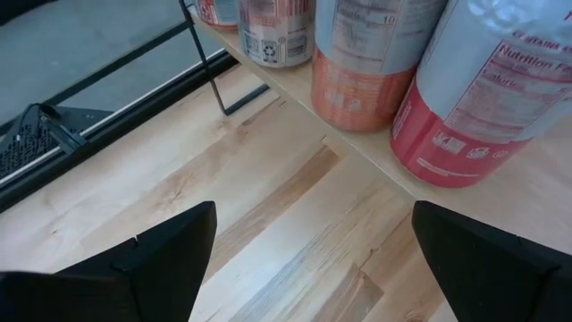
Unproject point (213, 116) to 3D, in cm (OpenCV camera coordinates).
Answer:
(-9.9, -6.3, 38.3)

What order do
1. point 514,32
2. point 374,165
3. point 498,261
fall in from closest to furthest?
point 498,261 → point 514,32 → point 374,165

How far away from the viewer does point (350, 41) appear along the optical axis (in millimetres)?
141

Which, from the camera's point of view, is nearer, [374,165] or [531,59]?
[531,59]

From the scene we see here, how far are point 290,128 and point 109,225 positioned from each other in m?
0.24

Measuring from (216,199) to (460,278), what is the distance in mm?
279

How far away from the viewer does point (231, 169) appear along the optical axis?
346mm

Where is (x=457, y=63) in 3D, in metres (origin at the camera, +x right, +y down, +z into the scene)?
(0.070, -0.042, 0.120)

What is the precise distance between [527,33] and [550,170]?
0.13 m

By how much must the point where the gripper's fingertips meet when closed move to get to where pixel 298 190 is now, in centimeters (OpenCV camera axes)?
(0.2, 1.1, 22.2)

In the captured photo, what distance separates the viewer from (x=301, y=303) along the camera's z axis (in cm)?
27.6

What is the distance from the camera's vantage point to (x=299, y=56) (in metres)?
0.22

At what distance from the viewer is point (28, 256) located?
302 mm

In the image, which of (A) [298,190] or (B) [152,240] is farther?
(A) [298,190]

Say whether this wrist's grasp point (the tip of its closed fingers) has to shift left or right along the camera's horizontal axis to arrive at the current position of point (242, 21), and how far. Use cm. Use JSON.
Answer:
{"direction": "left", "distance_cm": 4.3}

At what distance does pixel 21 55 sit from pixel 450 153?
210.1 cm

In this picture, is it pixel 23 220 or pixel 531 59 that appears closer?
pixel 531 59

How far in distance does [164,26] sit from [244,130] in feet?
5.21

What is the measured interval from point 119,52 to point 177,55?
1401mm

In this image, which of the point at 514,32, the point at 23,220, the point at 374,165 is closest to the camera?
the point at 514,32

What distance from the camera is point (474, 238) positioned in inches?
2.99

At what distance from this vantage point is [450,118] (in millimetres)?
136

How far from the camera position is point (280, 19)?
0.19m

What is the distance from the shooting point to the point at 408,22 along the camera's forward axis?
127 millimetres

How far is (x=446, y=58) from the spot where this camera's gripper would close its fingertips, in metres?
0.09

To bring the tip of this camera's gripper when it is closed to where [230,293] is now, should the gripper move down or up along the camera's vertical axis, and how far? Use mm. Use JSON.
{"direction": "down", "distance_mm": 107}

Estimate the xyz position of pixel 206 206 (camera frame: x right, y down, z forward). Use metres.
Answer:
(-0.028, 0.014, 0.100)
